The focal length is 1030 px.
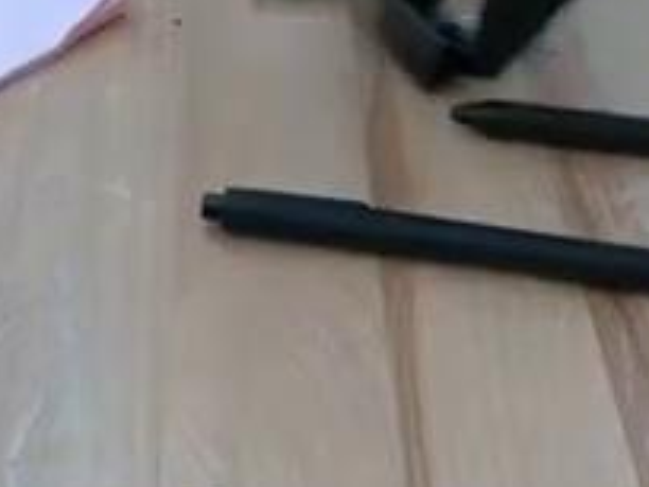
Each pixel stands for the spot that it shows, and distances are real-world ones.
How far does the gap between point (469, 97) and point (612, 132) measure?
0.135 feet

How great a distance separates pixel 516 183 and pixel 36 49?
132 millimetres

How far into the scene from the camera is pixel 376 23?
1.021 feet

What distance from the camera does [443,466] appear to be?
199mm

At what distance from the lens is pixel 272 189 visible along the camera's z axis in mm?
255

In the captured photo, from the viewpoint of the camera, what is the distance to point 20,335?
0.219 meters

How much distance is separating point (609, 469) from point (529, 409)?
2.1 cm

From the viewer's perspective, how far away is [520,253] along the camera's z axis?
9.30 inches

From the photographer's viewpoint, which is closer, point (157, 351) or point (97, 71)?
point (157, 351)

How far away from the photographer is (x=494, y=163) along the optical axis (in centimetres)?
26.8

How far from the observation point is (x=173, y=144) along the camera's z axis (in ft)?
0.871

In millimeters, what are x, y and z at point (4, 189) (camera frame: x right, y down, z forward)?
(-73, -12, 251)

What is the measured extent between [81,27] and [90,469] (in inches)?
5.71

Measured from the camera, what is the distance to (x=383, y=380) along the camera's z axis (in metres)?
0.214

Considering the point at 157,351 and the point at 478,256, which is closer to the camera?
the point at 157,351

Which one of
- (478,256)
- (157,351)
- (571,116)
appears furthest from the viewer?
(571,116)

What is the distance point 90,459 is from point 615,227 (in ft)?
0.448

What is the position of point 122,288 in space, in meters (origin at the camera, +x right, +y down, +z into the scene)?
(-0.043, 0.010, 0.230)

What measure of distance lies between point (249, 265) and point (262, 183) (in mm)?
28

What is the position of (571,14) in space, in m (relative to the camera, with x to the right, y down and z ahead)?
(0.078, -0.071, 0.324)

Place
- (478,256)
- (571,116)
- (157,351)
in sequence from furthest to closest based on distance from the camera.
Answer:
1. (571,116)
2. (478,256)
3. (157,351)

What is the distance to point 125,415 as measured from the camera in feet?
0.671
